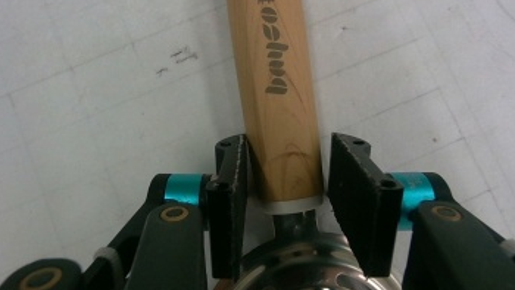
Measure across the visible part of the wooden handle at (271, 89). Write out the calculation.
Physical size ~ 2.0 cm
Endpoints: (241, 94), (311, 84)
Size in pixels = sqrt((311 - 241)**2 + (94 - 84)**2) = 71 px
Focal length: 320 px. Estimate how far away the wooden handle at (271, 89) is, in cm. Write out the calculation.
Distance from the camera = focal length * physical size / size in pixels = 320 * 2.0 / 71 = 9.0 cm
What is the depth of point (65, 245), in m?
0.11
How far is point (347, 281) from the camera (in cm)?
8.4
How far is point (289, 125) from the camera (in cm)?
8.7
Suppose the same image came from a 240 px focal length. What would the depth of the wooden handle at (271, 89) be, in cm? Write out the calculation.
Distance from the camera = focal length * physical size / size in pixels = 240 * 2.0 / 71 = 6.8 cm
